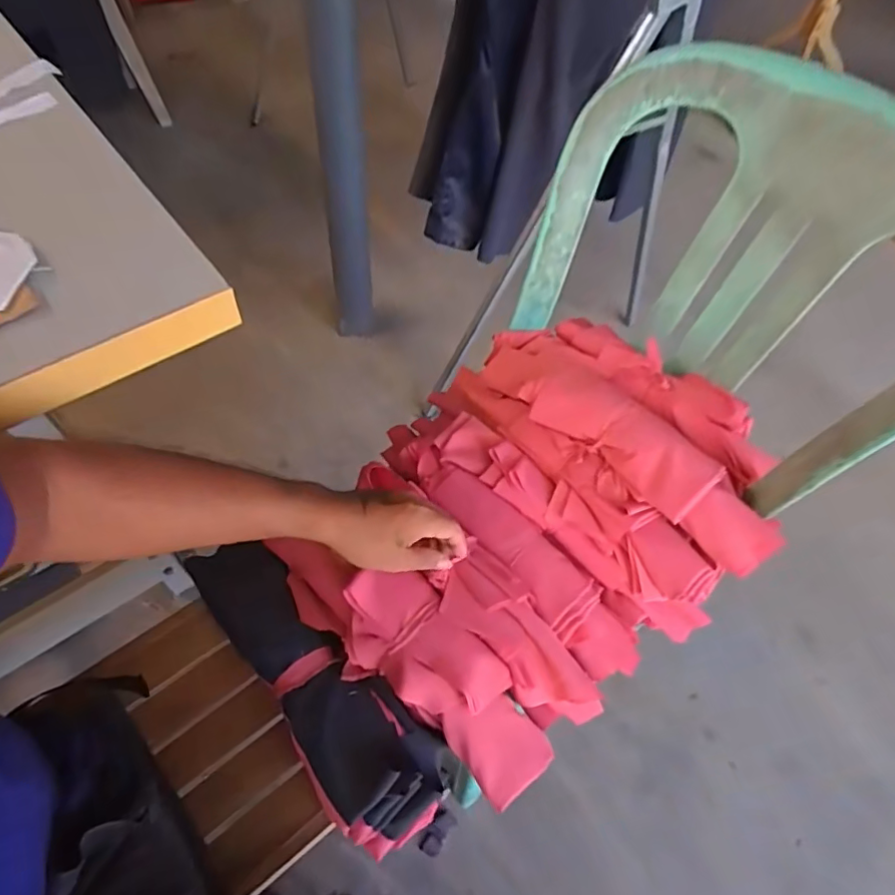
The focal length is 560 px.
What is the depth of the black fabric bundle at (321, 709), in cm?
57.2
